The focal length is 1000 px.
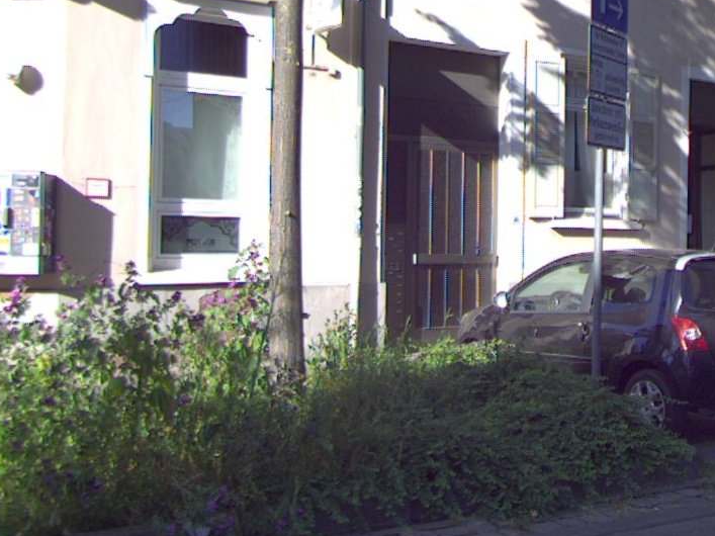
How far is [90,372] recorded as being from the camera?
5.33m

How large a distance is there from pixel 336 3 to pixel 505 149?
11.4ft

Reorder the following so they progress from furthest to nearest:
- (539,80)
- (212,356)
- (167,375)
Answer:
(539,80), (212,356), (167,375)

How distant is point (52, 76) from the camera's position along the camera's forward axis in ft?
36.2

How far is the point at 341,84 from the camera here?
12.5 metres

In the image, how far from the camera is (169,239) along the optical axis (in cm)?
1183

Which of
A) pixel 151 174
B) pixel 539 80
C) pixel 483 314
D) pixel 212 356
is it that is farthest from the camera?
pixel 539 80

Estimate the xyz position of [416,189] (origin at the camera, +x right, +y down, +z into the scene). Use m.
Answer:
(0.80, -1.01, 13.35)

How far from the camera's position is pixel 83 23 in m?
11.1

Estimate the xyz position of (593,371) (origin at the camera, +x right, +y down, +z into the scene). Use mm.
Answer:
(1639, 695, 6788)

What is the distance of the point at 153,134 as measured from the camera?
38.3ft

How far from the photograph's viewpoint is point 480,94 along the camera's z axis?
13948 mm

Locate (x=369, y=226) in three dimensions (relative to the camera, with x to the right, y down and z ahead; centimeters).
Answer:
(18, -52, 1274)

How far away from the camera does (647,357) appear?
776cm

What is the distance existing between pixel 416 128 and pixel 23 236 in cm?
518

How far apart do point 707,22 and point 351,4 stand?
6.36 metres

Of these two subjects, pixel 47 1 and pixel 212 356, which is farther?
pixel 47 1

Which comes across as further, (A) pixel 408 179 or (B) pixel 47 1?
(A) pixel 408 179

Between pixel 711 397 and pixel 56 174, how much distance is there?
7.20m

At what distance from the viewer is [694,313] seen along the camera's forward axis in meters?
7.53

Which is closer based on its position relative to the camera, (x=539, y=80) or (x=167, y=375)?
(x=167, y=375)

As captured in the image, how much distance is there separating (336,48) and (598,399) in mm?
7155

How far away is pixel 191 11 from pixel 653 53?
715cm
